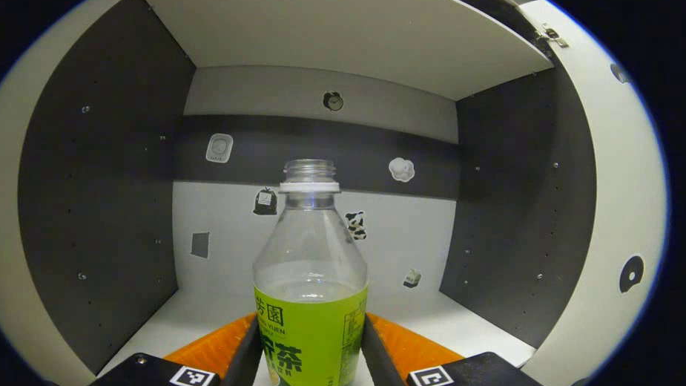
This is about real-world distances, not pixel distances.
Q1. Let me check the distance from the spot at column 437, row 329 to the spot at column 310, row 363.
A1. 26.6 cm

Q2. Tell which is farther away: the spot at column 196, row 345 or the spot at column 480, row 139.
A2. The spot at column 480, row 139

Q3. For the log: distance between the spot at column 315, row 119 and the spot at column 190, row 361?
A3. 35.5 cm

Q4. What distance is there between the spot at column 196, row 345 and the spot at column 480, row 139?
A4. 45.9 cm

Q5. Can you see whether the spot at column 481, row 162 or the spot at column 190, row 361 is farther from the camera?
A5. The spot at column 481, row 162

Q6. When you look at this picture and think about how far things are from the camera, which would you say is nearer, the spot at column 310, row 363 or the spot at column 315, row 119?
A6. The spot at column 310, row 363

Q7. Report the depth value at the spot at column 437, row 329.
A7. 26.9 cm

